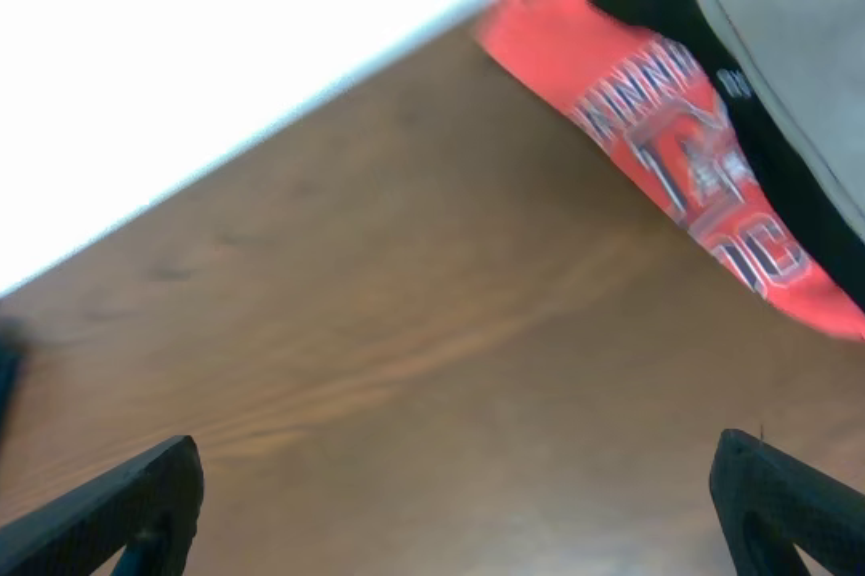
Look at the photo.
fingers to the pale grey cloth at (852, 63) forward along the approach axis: 33 cm
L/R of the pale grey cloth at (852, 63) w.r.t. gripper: right
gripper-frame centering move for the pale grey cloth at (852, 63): right by 29 cm / up by 6 cm
